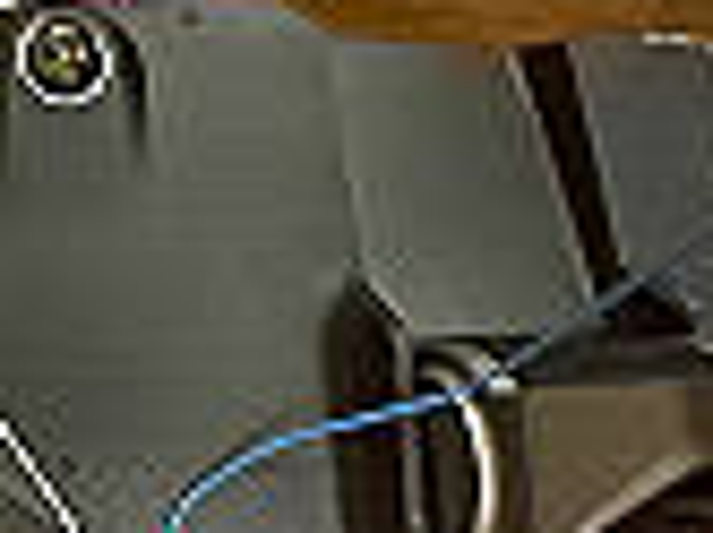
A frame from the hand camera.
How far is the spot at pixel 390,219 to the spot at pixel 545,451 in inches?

8.7

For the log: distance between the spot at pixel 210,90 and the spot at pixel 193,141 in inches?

1.5

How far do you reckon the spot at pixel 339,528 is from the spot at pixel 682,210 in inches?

14.3

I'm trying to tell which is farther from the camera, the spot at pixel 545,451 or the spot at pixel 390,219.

spot at pixel 390,219

